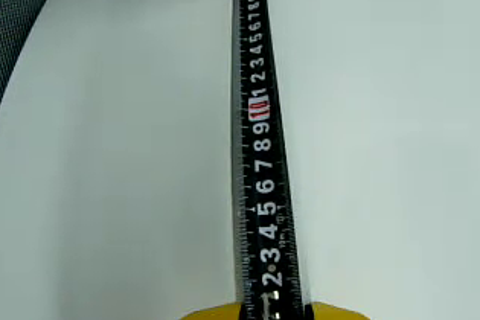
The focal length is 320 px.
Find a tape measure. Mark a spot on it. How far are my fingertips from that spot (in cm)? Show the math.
Where the fingertips would meet: at (286, 291), depth ≈ 12.5 cm
Tape measure: at (264, 209), depth ≈ 13.3 cm
Forward = object depth - fingertip depth = 13.3 - 12.5 = 0.8 cm
Right of the fingertips ≈ -0.9 cm
Down from the fingertips ≈ -3.5 cm
Distance = √(forward² + right² + down²) = √(0.8² + (-0.9)² + (-3.5)²) = 3.7 cm
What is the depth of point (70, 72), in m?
0.183
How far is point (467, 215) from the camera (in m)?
0.145
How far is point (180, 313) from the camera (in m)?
0.127
